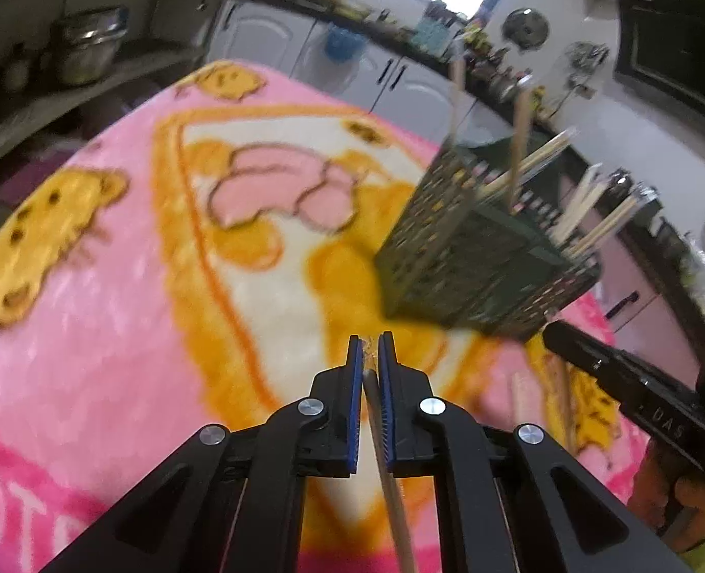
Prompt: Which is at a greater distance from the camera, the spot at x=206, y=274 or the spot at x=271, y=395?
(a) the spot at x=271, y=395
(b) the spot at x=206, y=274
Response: (b)

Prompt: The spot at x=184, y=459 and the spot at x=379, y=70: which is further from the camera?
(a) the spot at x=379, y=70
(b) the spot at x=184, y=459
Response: (a)

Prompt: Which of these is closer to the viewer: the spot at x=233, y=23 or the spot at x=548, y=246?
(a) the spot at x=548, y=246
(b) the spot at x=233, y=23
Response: (a)

